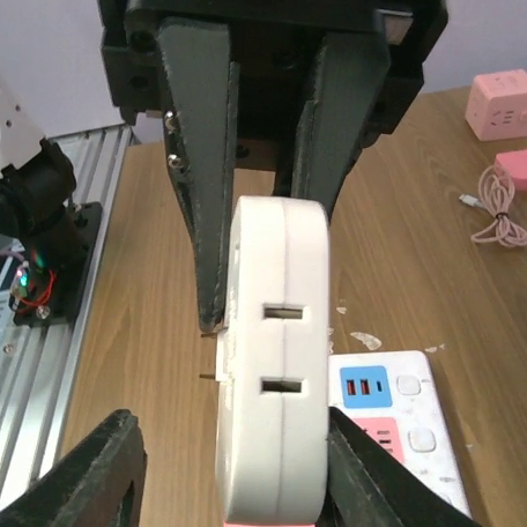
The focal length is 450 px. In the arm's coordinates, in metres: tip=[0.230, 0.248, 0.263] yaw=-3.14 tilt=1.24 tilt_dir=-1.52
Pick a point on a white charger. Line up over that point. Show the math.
White charger: at (273, 340)
Where the gripper would land: (227, 434)
Gap right in the picture ≈ 0.012 m
Gap up in the picture ≈ 0.004 m
Picture right, in the arm's axes = (cos(yaw), sin(yaw)) = (cos(-3.14), sin(-3.14)) = (-1.000, -0.002)
Picture up, in the arm's axes = (-sin(yaw), cos(yaw)) = (0.002, -1.000)
Move = gap right × picture right + gap up × picture up = 0.012 × (-1.000, -0.002) + 0.004 × (0.002, -1.000) = (-0.012, -0.004) m
New position = tip + move = (0.230, 0.248) + (-0.012, -0.004) = (0.218, 0.244) m
Distance to move = √((-0.012)² + (-0.004)²) = 0.013 m
Lined up before moving (within 0.02 m)? 0.013 < 0.02, so yes
